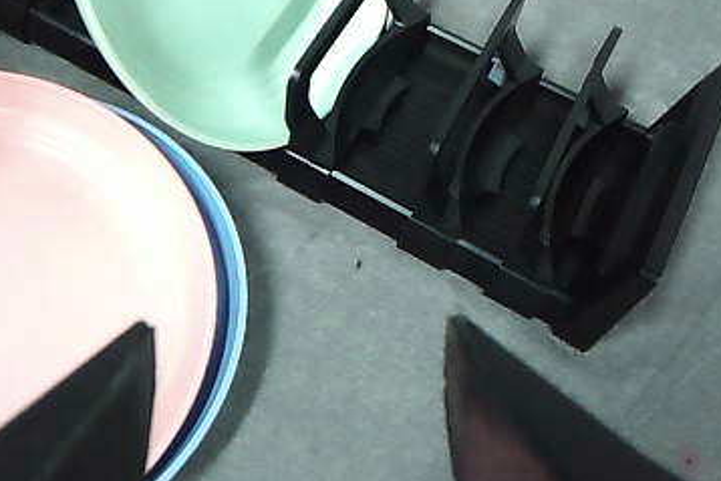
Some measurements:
The blue plate near <222, 316> is where the rack near <506, 176> has to end up. Which way does it move, left or right?
A: right B: left
Answer: B
Is the blue plate near <222, 316> located up or down from the rack near <506, 176>, as seen in the picture?
A: up B: down
Answer: B
Hey, if I nudge the gripper 10 inches forward, are the fingertips going to end up past the blue plate near <222, 316>?
A: No B: Yes
Answer: B
